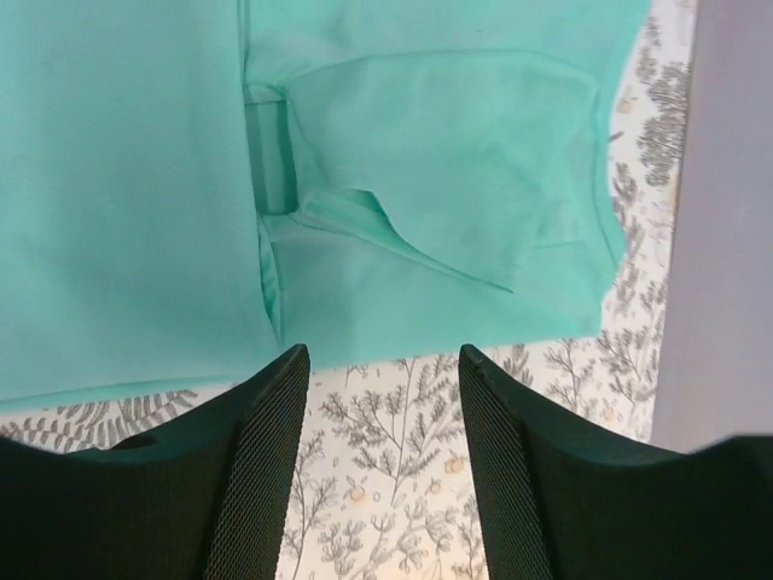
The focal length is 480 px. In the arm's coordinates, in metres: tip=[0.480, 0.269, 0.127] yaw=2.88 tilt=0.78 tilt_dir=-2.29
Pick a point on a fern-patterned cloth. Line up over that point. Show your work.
Fern-patterned cloth: at (382, 508)
Going straight down, the gripper lands at: (301, 295)
Error right in the picture: about 0.047 m
Error up in the picture: about -0.141 m
Picture right, in the arm's axes = (cos(yaw), sin(yaw)) = (cos(2.88), sin(2.88)) = (-0.966, 0.259)
Picture up, in the arm's axes = (-sin(yaw), cos(yaw)) = (-0.259, -0.966)
Move = error right * picture right + error up * picture up = 0.047 * (-0.966, 0.259) + (-0.141) * (-0.259, -0.966) = (-0.009, 0.148) m
Goal = tip + move = (0.480, 0.269) + (-0.009, 0.148) = (0.471, 0.417) m
Distance to move = sqrt((-0.009)^2 + 0.148^2) = 0.148 m
Lined up to begin with (within 0.02 m)? 0.148 >= 0.02, so no
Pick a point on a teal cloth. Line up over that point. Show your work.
Teal cloth: at (360, 180)
Going straight down, the gripper lands at: (301, 295)
Error right in the picture: about 0.033 m
Error up in the picture: about 0.059 m
Picture right, in the arm's axes = (cos(yaw), sin(yaw)) = (cos(2.88), sin(2.88)) = (-0.966, 0.259)
Picture up, in the arm's axes = (-sin(yaw), cos(yaw)) = (-0.259, -0.966)
Move = error right * picture right + error up * picture up = 0.033 * (-0.966, 0.259) + 0.059 * (-0.259, -0.966) = (-0.047, -0.048) m
Goal = tip + move = (0.480, 0.269) + (-0.047, -0.048) = (0.433, 0.221) m
Distance to move = sqrt((-0.047)^2 + (-0.048)^2) = 0.067 m
Lined up to begin with (within 0.02 m)? 0.067 >= 0.02, so no
